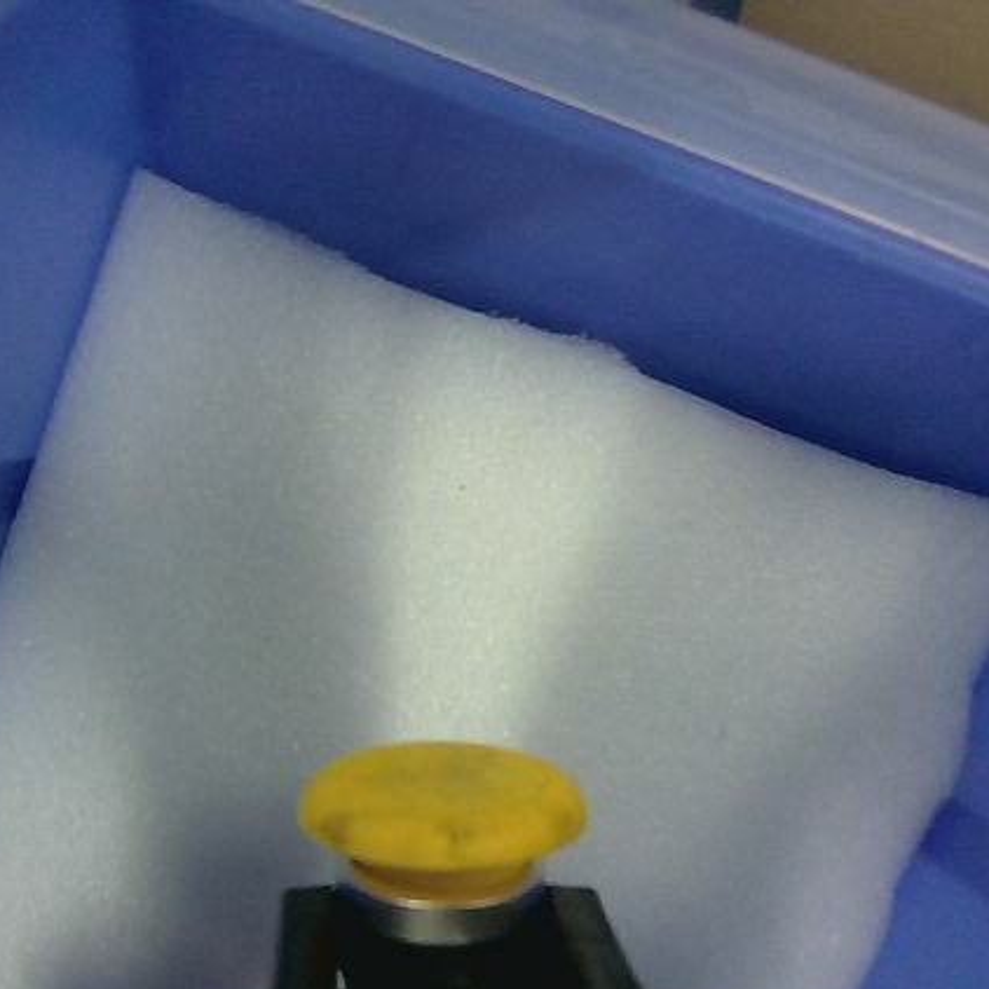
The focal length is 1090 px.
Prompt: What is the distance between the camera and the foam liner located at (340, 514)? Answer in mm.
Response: 191 mm.

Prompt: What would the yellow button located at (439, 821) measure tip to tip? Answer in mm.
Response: 39 mm.

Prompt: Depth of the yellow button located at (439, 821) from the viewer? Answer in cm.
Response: 14.7 cm.

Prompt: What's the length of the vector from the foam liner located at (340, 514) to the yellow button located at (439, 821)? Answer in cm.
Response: 6.4 cm.

